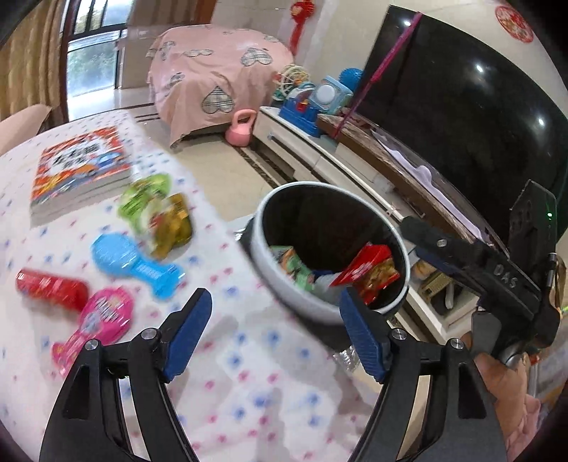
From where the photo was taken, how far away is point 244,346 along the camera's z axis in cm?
16.4

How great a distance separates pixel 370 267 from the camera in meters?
0.231

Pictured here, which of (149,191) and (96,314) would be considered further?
(149,191)

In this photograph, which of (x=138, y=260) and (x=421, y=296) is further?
(x=421, y=296)

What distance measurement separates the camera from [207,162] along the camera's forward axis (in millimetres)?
1180

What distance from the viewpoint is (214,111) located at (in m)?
1.163

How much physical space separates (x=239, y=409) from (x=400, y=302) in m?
0.194

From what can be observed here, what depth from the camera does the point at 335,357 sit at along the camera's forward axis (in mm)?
178

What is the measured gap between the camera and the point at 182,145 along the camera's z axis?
1.253 m

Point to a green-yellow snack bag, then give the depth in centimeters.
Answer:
(160, 213), 19.1 centimeters

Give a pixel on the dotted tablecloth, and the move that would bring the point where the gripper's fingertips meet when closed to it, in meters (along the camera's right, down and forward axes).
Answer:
(249, 391), offset (-0.019, 0.089, 0.008)

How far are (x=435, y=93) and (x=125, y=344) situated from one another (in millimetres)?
1121

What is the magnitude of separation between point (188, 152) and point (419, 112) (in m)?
1.273

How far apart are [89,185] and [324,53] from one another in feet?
5.150

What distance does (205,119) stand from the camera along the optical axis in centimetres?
117.6

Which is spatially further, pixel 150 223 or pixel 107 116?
pixel 107 116

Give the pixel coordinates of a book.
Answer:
(82, 167)

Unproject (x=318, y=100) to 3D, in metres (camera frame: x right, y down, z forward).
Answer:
(0.255, -0.738, 1.040)

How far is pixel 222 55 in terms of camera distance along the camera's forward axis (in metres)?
1.073

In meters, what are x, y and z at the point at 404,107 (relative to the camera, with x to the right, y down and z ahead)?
(0.595, -0.568, 0.740)
